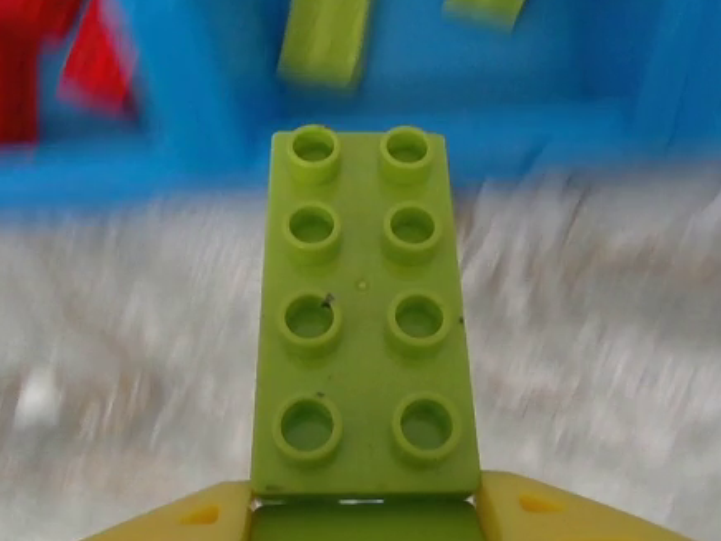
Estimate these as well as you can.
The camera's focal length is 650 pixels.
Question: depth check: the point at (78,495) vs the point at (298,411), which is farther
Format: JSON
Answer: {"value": "point at (78,495)"}

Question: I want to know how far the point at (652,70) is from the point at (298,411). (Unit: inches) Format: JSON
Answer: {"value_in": 6.6}

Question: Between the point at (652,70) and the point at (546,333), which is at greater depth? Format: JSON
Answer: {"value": "point at (546,333)"}

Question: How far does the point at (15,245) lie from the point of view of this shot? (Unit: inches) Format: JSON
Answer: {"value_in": 11.5}

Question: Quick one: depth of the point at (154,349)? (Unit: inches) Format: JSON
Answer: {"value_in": 10.9}

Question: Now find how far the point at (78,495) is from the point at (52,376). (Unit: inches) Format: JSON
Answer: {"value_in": 2.1}

